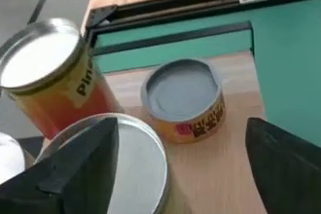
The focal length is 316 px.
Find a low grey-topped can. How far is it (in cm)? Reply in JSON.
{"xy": [184, 97], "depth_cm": 24.4}
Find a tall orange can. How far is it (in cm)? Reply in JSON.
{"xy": [50, 83], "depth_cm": 19.9}
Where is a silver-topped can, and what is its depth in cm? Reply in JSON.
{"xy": [132, 175], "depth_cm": 13.6}
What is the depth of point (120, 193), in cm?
13.2
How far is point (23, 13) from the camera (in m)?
2.524
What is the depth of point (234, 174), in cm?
22.3
